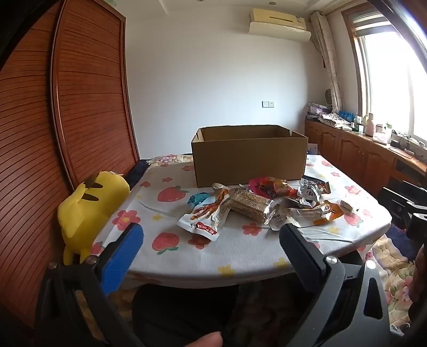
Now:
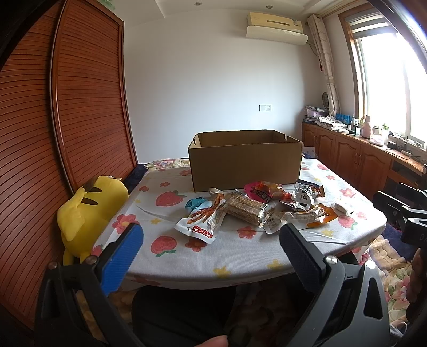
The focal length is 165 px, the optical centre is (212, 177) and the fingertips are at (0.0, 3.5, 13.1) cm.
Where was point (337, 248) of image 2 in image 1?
[343, 246]
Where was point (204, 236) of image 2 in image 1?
[208, 233]
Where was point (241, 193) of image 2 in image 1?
[245, 189]
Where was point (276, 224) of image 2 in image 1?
[282, 221]
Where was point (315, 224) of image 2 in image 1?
[322, 221]
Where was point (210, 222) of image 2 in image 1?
[214, 218]
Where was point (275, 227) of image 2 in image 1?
[281, 223]
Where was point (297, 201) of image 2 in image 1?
[302, 197]
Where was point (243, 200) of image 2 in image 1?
[248, 195]
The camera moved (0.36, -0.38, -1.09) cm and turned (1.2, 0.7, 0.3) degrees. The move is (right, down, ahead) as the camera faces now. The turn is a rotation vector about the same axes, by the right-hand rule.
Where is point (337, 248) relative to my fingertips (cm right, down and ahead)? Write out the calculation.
Match in image 1: (343, 246)
Lens distortion: too large to triangulate
Depth by eye ~ 20.4 cm
Right of the camera ~ 21.9 cm
Down from the camera ~ 12.4 cm
From the fingertips = (right, down, depth) - fingertips = (21.9, 12.4, 20.4) - (0.0, 3.5, 13.1) = (21.9, 8.9, 7.3) cm
Between the fingers? no
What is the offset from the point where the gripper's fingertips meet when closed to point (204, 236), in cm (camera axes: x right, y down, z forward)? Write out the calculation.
Match in image 1: (208, 233)
Lens distortion: small
Without the rotation = (208, 233) rotated by (-1.2, -0.7, -0.3) degrees = (206, 237)
Disparity in x = 206 - 204 = 2 px, too small to triangulate
Depth by eye ~ 26.8 cm
Right of the camera ~ -1.3 cm
Down from the camera ~ 10.2 cm
From the fingertips = (right, down, depth) - fingertips = (-1.3, 10.2, 26.8) - (0.0, 3.5, 13.1) = (-1.3, 6.7, 13.7) cm
Between the fingers? no
